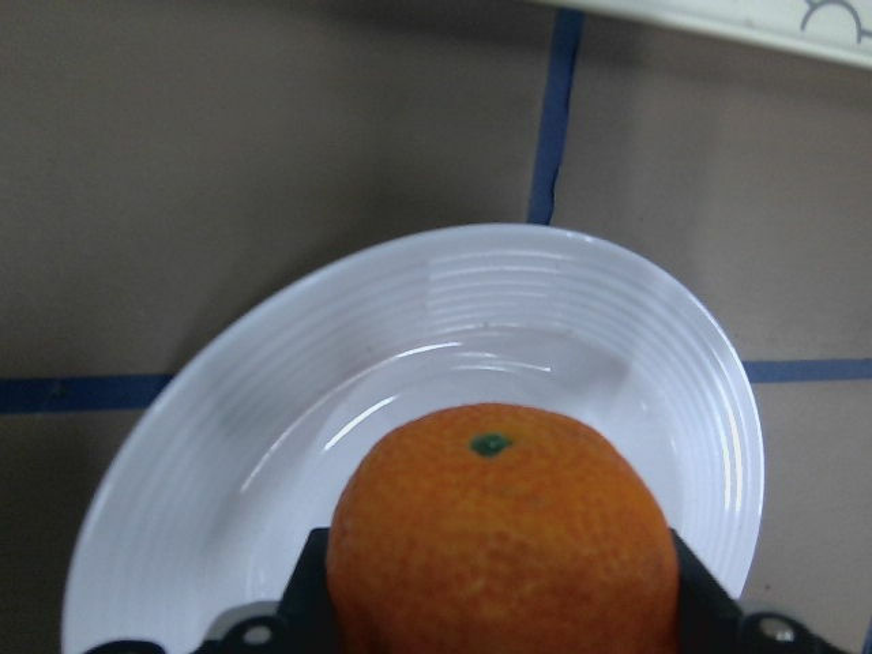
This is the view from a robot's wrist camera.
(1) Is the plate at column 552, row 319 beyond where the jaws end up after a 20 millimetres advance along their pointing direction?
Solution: yes
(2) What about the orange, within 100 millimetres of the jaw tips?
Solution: yes
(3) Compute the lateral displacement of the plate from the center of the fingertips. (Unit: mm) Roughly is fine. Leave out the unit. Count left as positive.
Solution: -22
